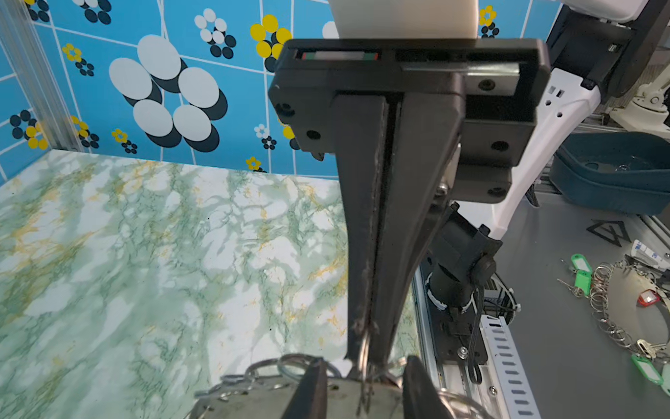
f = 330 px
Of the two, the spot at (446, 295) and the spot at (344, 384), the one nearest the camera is the spot at (344, 384).
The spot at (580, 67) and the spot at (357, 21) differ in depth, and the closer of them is the spot at (357, 21).
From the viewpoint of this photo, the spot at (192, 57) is 62.9 cm away.
